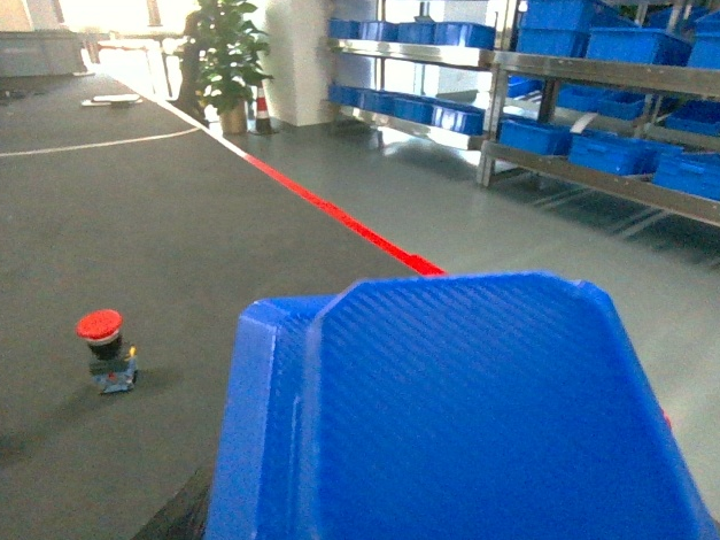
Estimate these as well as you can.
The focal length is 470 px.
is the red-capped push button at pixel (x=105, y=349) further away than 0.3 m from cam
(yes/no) Yes
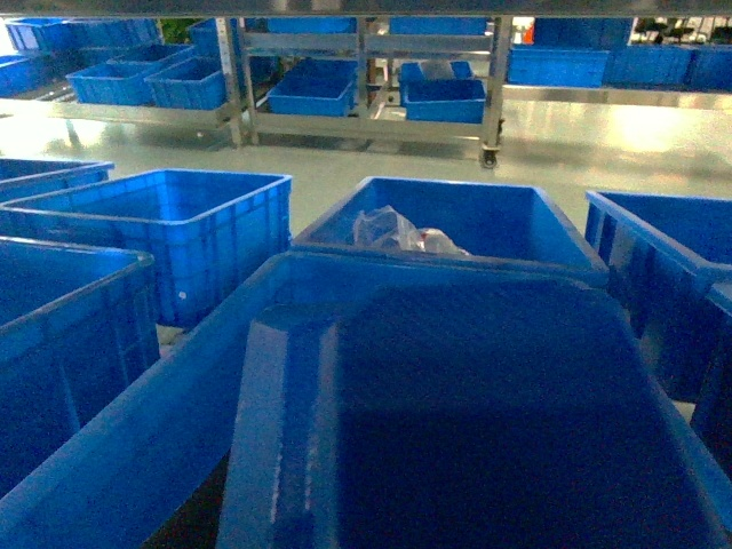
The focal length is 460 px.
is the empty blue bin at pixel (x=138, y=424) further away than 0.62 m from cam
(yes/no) No
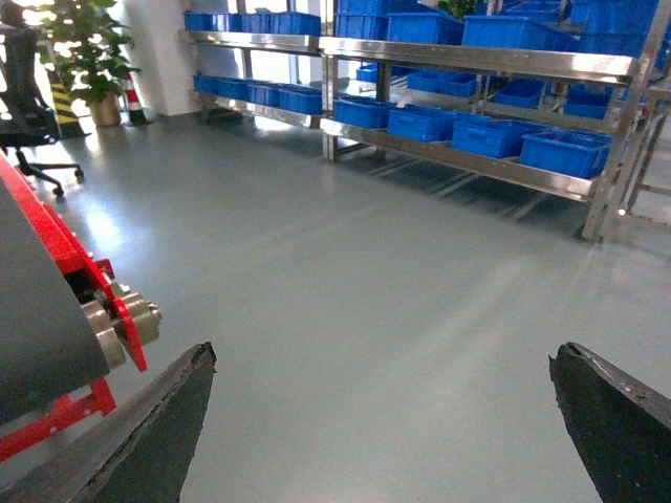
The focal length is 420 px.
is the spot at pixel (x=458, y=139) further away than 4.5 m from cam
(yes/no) No
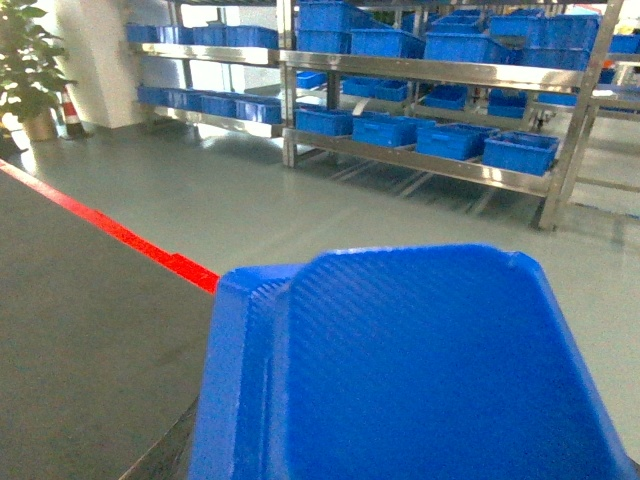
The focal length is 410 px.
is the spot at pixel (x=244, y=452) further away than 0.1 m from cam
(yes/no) No
